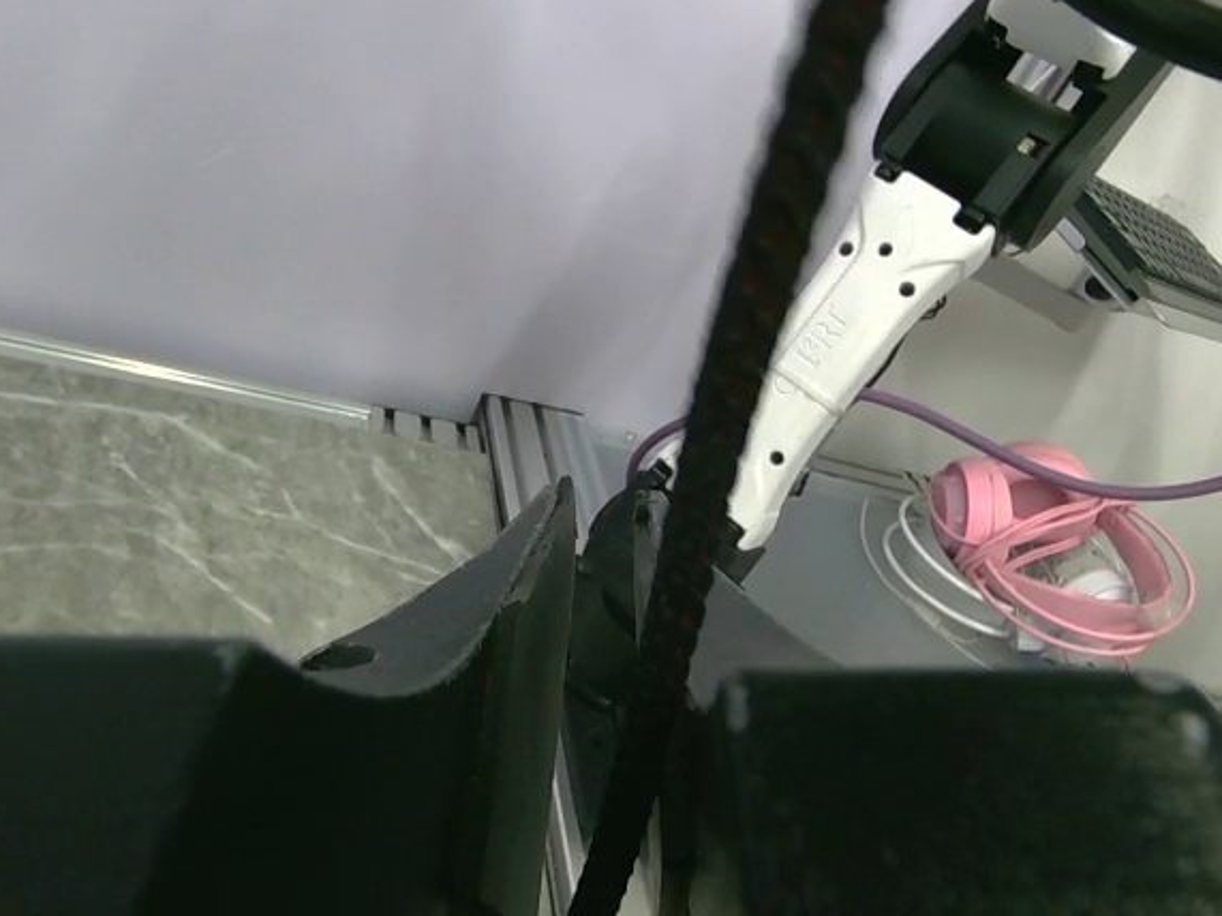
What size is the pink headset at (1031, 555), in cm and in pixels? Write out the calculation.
Real span ≈ 22.3 cm
Edges: (933, 524), (1190, 606)
Span in pixels = sqrt((1190 - 933)^2 + (606 - 524)^2) = 270 px
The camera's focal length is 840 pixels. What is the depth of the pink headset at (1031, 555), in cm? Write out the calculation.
Depth = focal length * real span / span in pixels = 840 * 22.3 / 270 = 69.4 cm
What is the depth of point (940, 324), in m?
0.914
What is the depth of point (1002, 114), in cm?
38.4
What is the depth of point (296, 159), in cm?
57.0
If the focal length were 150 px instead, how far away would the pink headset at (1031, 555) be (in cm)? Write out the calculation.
Depth = focal length * real span / span in pixels = 150 * 22.3 / 270 = 12.4 cm
